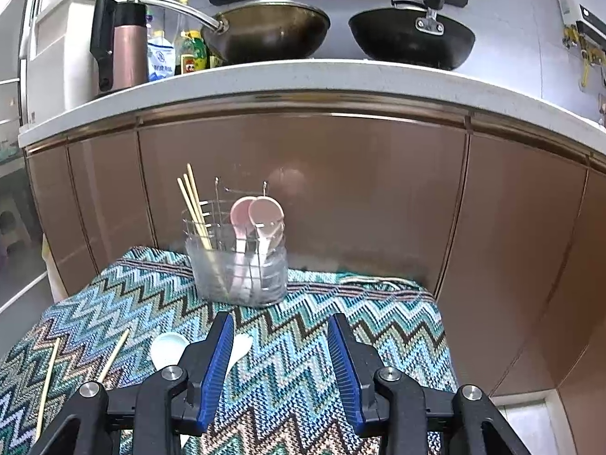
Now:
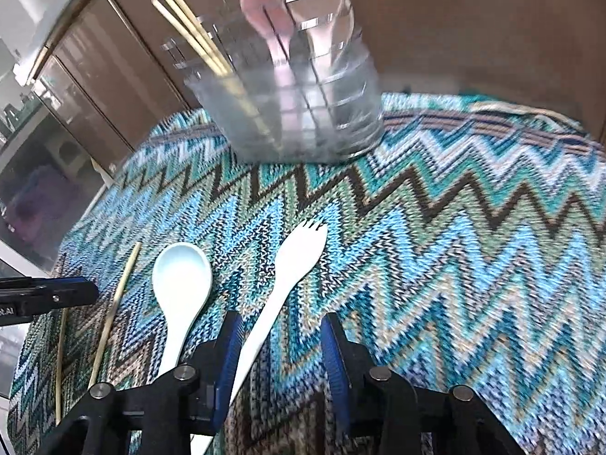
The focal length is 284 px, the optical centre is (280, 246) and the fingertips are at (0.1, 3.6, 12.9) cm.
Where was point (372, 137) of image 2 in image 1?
[279, 296]
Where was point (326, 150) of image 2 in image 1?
[253, 300]
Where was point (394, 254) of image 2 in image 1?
[286, 351]
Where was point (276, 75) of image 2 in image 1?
[236, 258]
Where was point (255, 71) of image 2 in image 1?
[226, 252]
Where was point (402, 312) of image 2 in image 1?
[289, 373]
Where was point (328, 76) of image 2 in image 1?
[263, 264]
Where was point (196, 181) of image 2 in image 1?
[169, 302]
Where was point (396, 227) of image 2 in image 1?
[287, 340]
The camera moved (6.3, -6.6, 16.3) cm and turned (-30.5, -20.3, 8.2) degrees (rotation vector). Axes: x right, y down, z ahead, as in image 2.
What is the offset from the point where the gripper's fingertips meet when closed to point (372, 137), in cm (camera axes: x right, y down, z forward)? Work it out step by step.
Same point in image 1: (279, 296)
Lens distortion: too large to triangulate
Estimated depth: about 19.4 cm
Right of the camera: about 6.9 cm
Down from the camera: about -8.1 cm
Offset = (right, down, depth) - fingertips = (6.9, -8.1, 19.4) - (0.1, 3.6, 12.9) = (6.8, -11.7, 6.5) cm
Is that point where the fingertips would close? no
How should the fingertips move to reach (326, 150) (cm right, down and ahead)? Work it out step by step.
Same point in image 1: (253, 300)
Lens distortion: too large to triangulate
Estimated depth: about 20.2 cm
Right of the camera: about 3.4 cm
Down from the camera: about -7.2 cm
Offset = (right, down, depth) - fingertips = (3.4, -7.2, 20.2) - (0.1, 3.6, 12.9) = (3.3, -10.8, 7.3) cm
Is that point where the fingertips would close? no
